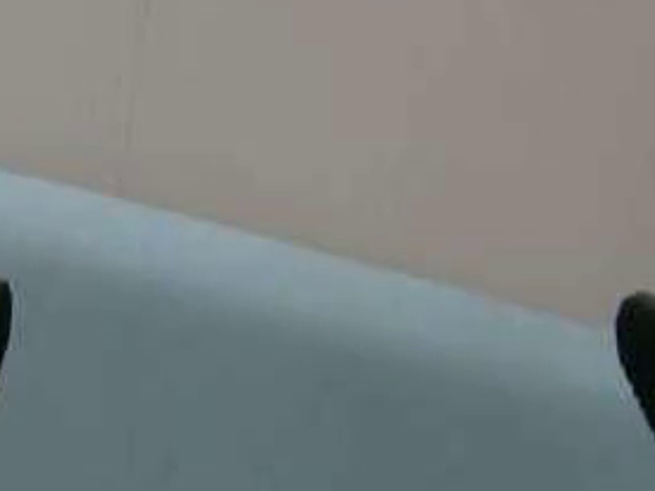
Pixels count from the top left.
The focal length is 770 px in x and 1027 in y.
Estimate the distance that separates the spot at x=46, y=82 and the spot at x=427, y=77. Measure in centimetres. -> ~37 cm
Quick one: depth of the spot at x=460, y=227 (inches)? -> That's 33 in.
